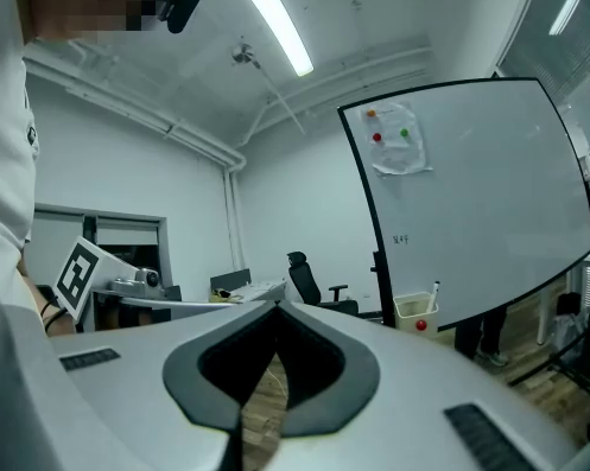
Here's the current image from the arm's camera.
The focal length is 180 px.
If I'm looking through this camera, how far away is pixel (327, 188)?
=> Looks like 251.8 cm.
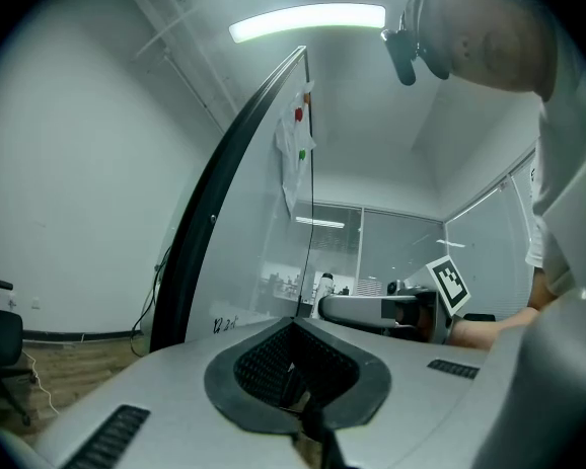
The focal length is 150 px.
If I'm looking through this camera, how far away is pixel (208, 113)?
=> Looks like 189.0 cm.
